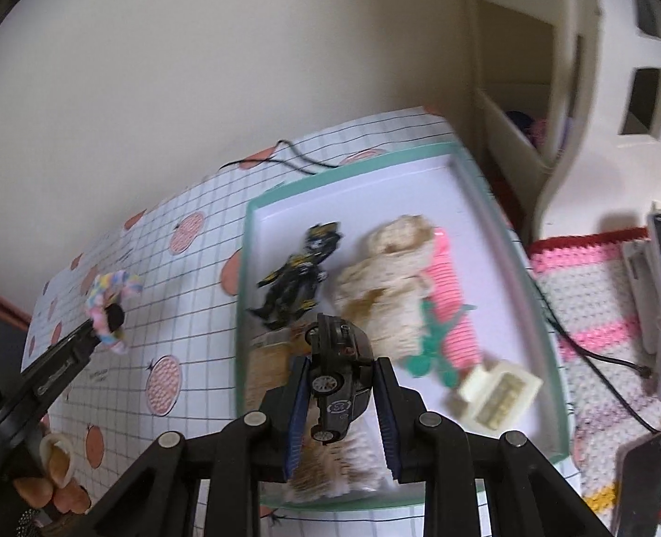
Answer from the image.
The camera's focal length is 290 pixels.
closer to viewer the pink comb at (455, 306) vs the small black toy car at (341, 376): the small black toy car
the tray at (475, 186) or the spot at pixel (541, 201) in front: the spot at pixel (541, 201)
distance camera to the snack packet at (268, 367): 19.5 centimeters
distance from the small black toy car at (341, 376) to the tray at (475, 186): 21.2 centimeters
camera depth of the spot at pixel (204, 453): 6.4 centimeters
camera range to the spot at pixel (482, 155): 43.8 centimeters
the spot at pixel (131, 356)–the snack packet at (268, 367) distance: 24.6 centimeters
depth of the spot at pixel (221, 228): 35.1 centimeters
